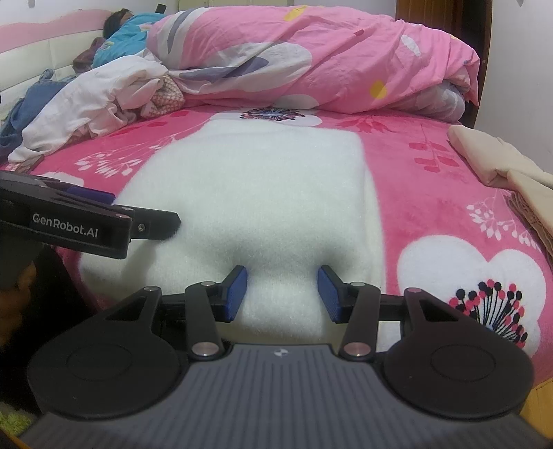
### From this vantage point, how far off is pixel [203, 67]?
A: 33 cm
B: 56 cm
B: 56 cm

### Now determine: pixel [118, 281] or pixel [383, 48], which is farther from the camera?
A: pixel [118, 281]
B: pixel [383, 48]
B: pixel [383, 48]

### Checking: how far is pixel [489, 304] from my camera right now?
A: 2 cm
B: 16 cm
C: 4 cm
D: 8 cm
B: 16 cm

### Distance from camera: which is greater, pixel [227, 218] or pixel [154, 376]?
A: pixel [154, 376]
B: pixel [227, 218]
B: pixel [227, 218]

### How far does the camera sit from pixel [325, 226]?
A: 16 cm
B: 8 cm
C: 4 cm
A: 16 cm

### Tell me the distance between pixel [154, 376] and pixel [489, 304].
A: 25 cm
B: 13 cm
A: 25 cm

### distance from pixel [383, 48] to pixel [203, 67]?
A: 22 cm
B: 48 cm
B: 48 cm

